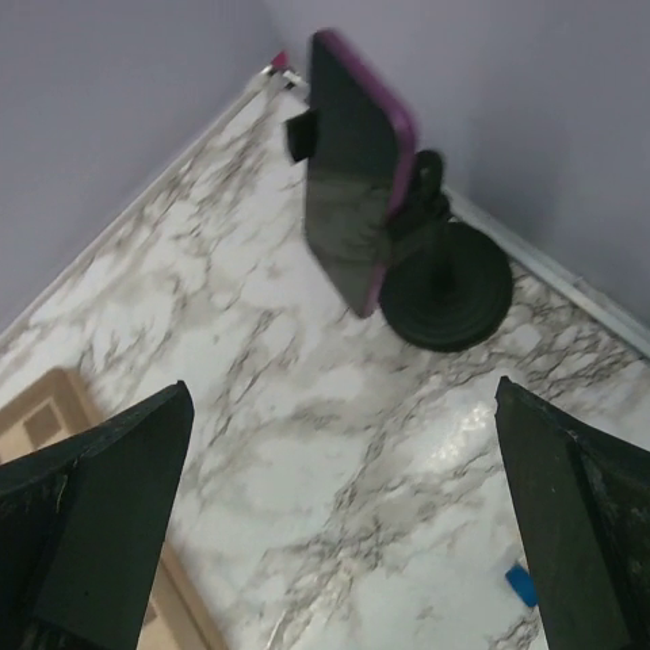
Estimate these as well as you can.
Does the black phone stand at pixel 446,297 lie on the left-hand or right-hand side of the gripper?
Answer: Right
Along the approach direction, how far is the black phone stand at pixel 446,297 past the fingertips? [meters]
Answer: Approx. 0.216 meters
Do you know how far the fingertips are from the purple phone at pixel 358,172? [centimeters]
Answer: Approx. 12.3 centimeters
